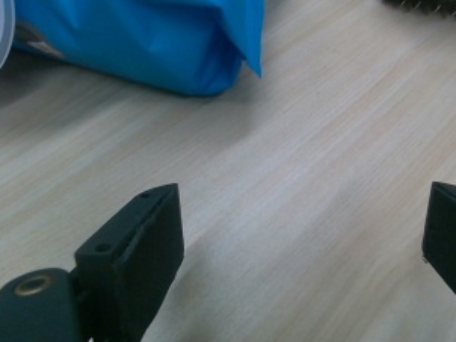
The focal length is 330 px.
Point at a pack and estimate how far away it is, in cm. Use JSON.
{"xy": [139, 38], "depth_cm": 11.3}
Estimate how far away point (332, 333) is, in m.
0.11
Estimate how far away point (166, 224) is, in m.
0.08
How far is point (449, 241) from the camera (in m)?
0.09
